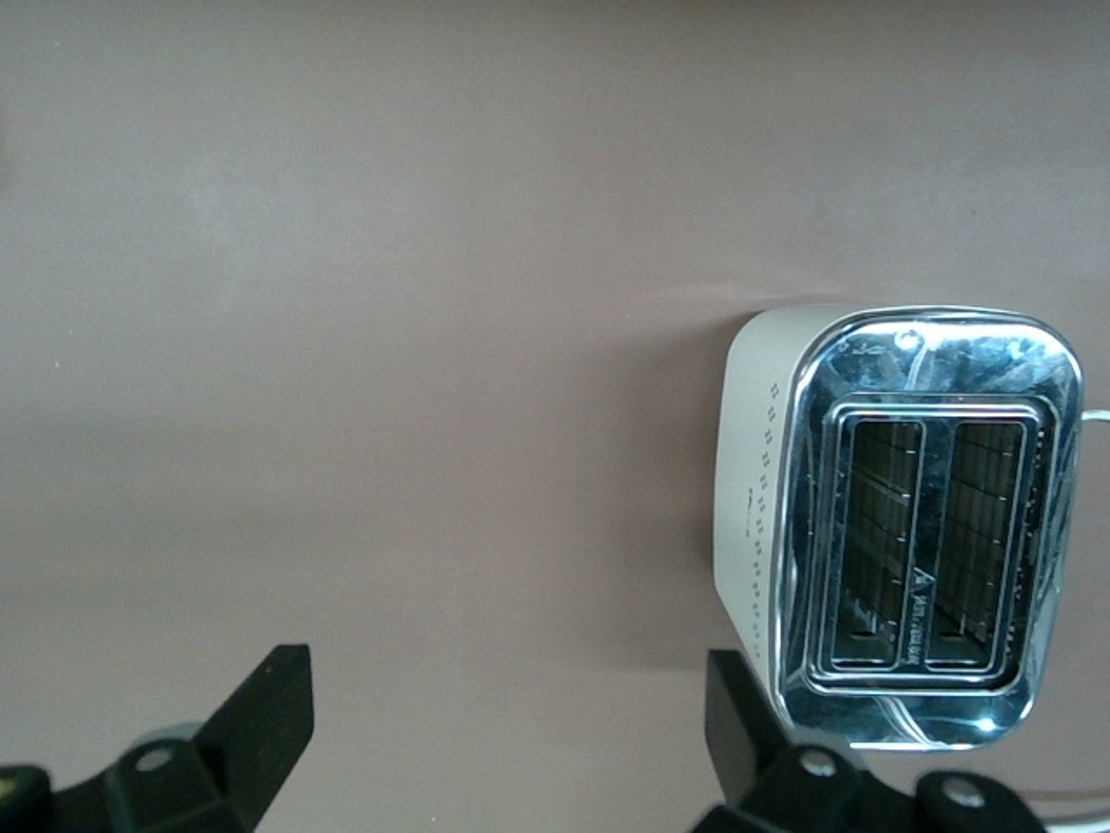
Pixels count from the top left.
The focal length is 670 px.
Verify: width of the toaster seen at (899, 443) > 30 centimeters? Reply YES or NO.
NO
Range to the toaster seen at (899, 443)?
about 35.6 centimeters
